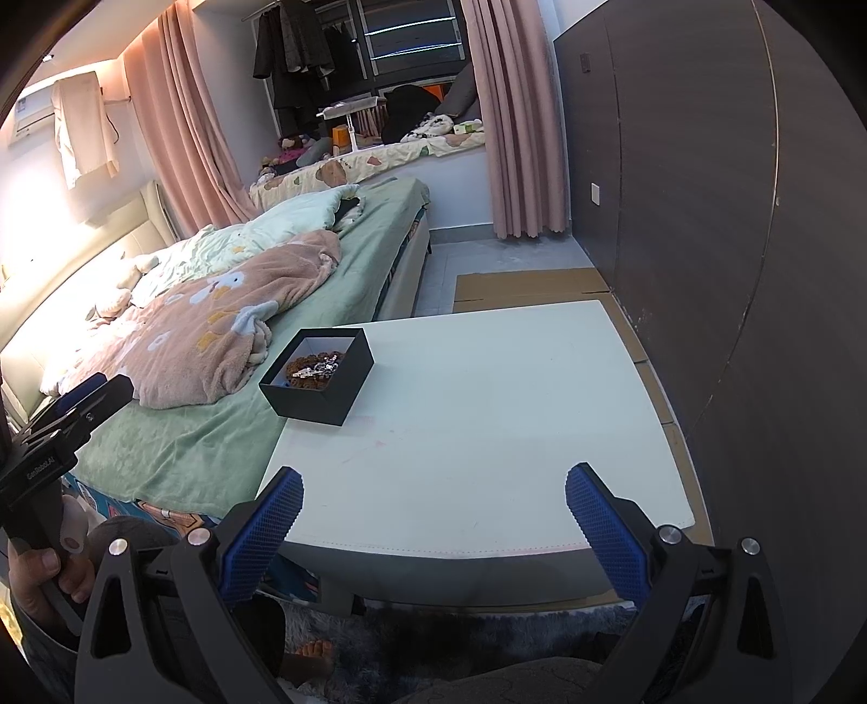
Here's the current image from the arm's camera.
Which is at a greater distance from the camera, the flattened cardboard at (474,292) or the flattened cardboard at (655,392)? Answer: the flattened cardboard at (474,292)
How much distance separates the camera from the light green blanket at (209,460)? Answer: about 382 mm
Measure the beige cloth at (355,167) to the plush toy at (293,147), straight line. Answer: about 1096 mm
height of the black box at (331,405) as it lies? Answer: about 63 mm
